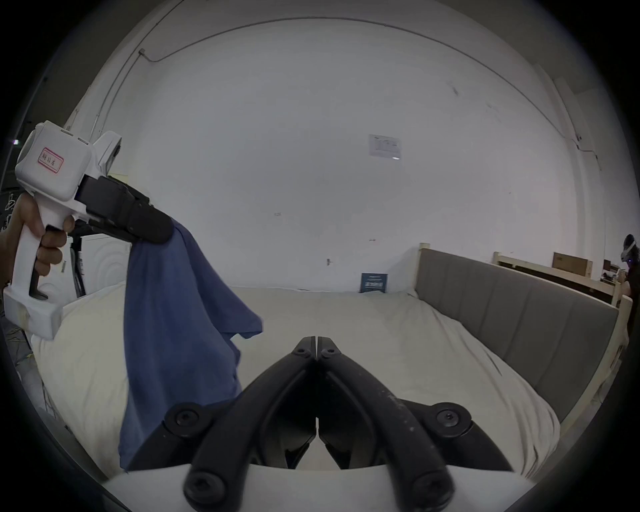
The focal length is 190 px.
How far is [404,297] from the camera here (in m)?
1.04

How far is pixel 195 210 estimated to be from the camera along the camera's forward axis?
114.6cm

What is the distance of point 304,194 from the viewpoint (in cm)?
113.0

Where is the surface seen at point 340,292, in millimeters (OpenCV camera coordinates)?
(129, 232, 1214)

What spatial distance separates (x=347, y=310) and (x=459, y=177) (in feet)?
4.15

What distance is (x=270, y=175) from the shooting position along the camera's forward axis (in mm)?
1113

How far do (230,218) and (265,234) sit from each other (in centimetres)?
27.8

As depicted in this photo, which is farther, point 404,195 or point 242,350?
point 404,195

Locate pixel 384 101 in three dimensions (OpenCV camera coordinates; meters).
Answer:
(0.464, -1.118, 1.011)

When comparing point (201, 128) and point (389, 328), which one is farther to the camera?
point (201, 128)

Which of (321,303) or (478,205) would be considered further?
(478,205)

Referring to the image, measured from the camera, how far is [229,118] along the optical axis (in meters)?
1.04

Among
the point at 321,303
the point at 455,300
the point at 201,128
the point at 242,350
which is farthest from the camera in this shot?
the point at 201,128

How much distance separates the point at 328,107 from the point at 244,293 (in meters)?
1.32

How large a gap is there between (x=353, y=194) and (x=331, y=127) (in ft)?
1.59

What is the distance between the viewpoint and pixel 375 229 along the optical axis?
45.55 inches

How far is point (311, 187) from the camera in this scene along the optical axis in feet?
3.69

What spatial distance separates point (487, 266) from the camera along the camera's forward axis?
52.0 cm

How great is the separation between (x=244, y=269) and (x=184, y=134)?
1227 mm

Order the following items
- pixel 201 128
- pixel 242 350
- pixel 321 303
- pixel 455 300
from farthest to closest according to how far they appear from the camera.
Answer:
pixel 201 128
pixel 321 303
pixel 455 300
pixel 242 350

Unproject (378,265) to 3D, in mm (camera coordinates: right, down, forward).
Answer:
(374, 60, 1189)

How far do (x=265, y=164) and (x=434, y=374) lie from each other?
1344mm

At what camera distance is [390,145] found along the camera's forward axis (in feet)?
3.51
